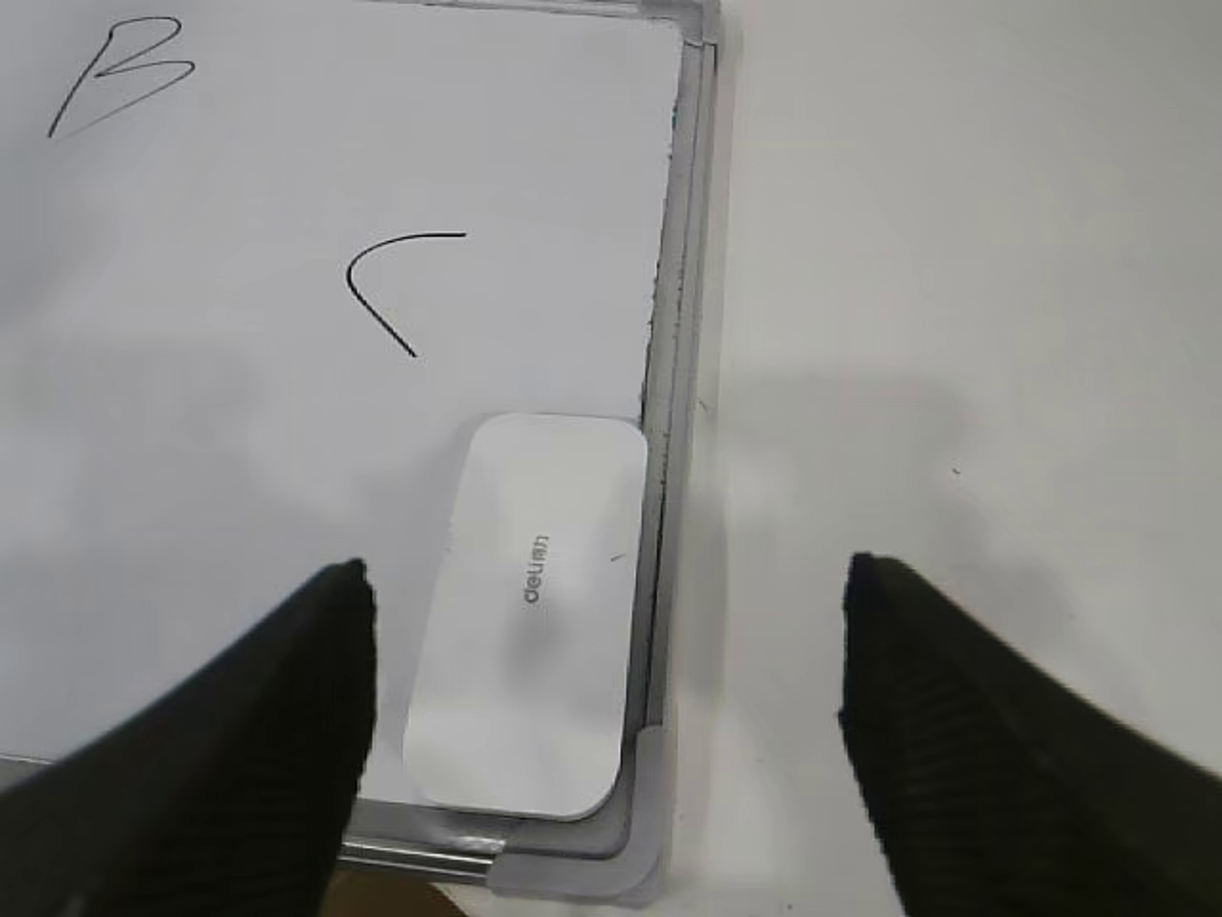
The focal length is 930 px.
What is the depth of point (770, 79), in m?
0.490
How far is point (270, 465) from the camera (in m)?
0.348
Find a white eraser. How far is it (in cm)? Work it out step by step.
Pixel: (529, 612)
Endpoints: (505, 811), (547, 416)
Span in the image = √((547 − 505)² + (811 − 416)²) = 397 px
True span ≈ 12.7 cm
Distance = focal length × true span ÷ span in the image = 930 × 12.7 ÷ 397 = 29.8 cm
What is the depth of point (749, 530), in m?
0.338
